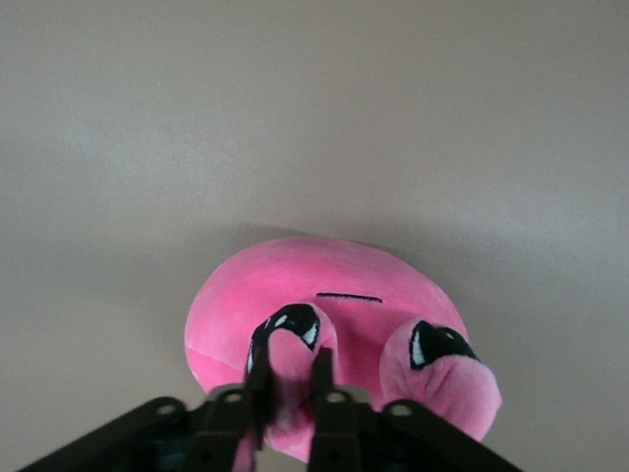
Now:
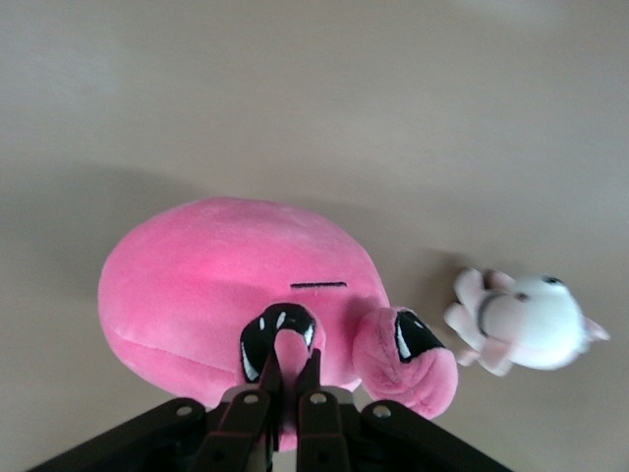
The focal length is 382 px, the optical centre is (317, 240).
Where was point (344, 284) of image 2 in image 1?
moved
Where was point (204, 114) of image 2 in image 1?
[467, 272]
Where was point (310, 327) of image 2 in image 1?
moved
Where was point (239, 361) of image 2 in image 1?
moved
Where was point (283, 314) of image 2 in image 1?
moved
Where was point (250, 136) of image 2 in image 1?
[519, 297]
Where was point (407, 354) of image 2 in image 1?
moved
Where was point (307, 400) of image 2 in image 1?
on the gripper
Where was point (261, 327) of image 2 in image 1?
moved
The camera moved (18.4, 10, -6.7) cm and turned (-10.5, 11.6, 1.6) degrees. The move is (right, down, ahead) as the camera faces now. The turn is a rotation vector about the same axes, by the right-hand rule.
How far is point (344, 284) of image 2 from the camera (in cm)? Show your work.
In image 1: it moved, so can't triangulate
Depth ≈ 19.8 cm
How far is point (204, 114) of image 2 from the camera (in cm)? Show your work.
In image 1: (467, 272)
Lens distortion: small
Without the rotation = (467, 272) rotated by (10.5, -11.6, -1.6) degrees = (383, 199)
Disparity in x = 383 - 204 = 179 px
Pixels from centre = 383 - 317 = 66 px
Depth = (focal length · move right - pixels from centre · move ahead) / disparity = (382 · 18.4 - 66 · (-6.7)) / 179 = (7028.8 - (-442.2)) / 179 = 7471 / 179 = 41.7 cm
